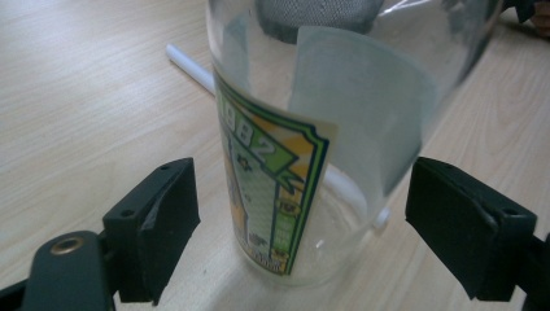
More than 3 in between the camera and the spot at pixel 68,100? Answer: Yes.
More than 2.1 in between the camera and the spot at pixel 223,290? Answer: Yes.
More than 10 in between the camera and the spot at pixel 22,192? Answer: No.
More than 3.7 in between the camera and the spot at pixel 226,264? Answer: Yes.
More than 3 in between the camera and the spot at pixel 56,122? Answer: Yes.
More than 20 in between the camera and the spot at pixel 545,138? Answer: No.
